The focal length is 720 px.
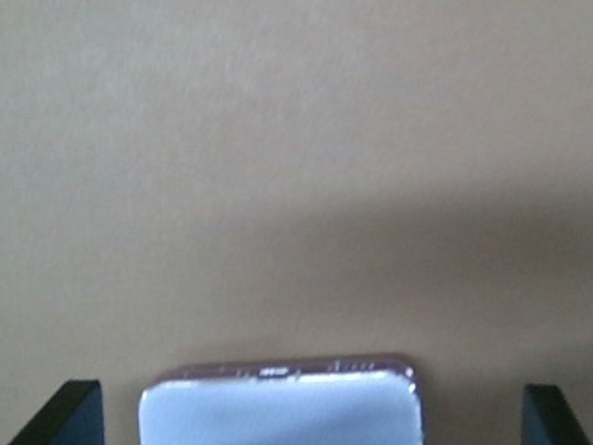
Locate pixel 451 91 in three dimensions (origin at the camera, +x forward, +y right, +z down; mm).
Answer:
(196, 43, -37)

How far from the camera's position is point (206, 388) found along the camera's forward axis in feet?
0.648

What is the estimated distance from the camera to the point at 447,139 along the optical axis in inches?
7.77

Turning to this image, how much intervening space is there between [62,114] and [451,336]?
128mm

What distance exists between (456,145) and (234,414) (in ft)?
0.307

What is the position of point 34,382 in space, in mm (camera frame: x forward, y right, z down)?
(222, -75, 46)

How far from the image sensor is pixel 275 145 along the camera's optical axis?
20.4 centimetres

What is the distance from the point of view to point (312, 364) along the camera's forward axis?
20.3 cm

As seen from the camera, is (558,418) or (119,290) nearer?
(558,418)

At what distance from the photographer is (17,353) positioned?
8.73 inches

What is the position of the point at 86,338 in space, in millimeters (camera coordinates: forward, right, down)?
(219, -60, 33)

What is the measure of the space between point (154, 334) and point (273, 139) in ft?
0.216

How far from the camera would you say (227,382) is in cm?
19.7

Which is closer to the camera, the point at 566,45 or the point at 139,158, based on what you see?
the point at 566,45

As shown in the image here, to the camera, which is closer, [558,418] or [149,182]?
[558,418]

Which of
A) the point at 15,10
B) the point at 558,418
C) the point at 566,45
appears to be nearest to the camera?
the point at 558,418

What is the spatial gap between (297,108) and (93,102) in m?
0.059

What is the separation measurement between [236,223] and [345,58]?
56mm

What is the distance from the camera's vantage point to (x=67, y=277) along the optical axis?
217mm

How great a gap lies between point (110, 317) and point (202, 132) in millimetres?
60

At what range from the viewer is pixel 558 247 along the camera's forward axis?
19.7cm

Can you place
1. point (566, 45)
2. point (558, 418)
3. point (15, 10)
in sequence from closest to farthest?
point (558, 418) → point (566, 45) → point (15, 10)

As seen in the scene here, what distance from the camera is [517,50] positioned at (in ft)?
0.629
